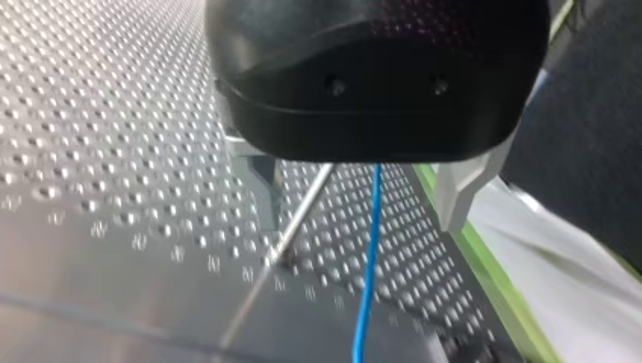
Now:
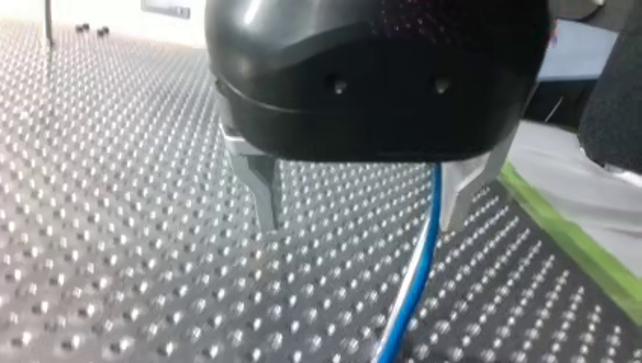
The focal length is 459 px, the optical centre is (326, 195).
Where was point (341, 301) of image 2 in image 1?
[254, 220]
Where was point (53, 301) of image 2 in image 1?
out of view
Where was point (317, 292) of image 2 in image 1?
[235, 208]
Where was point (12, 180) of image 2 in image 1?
out of view
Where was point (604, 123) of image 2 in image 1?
[522, 150]
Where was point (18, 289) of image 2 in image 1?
out of view
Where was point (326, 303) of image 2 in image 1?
[240, 218]
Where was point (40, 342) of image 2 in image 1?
out of view
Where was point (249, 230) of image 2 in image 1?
[185, 146]
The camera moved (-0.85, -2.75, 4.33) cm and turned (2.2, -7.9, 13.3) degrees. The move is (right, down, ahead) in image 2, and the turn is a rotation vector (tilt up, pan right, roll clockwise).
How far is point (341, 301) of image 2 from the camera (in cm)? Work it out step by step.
Same point in image 1: (254, 220)
Lens distortion: small
Corrected for the turn = (254, 220) rotated by (-2.2, 7.9, -13.3) degrees = (327, 246)
Parallax in y = 246 - 301 = -55 px
Pixels from centre = 246 - 195 = 51 px
Depth = (focal length · move down - pixels from centre · move ahead) / parallax = (459 · (-2.75) - 51 · 4.33) / (-55) = (-1262.25 - 220.83) / (-55) = -1483.08 / (-55) = 27.0 cm
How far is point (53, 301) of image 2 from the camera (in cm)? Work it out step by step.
Same point in image 1: out of view, so can't triangulate
Depth by eye ≈ 22.2 cm
